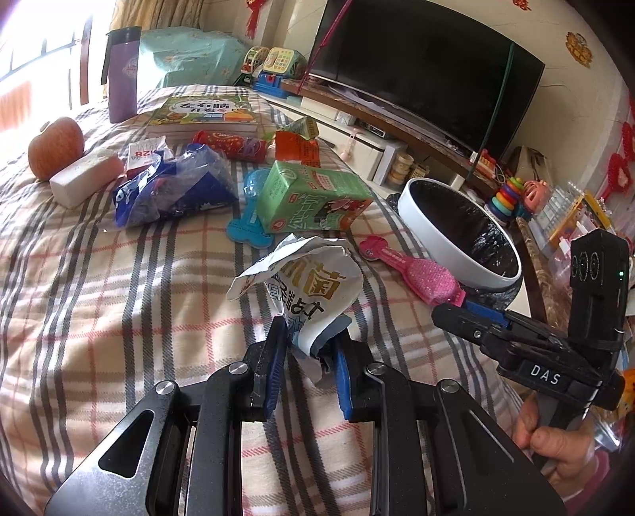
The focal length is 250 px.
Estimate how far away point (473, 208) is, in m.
0.333
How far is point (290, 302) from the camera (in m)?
0.096
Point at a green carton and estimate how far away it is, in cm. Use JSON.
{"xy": [301, 197], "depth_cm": 16.4}
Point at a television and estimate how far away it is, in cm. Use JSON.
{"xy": [441, 74], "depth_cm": 79.7}
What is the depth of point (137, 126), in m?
0.280
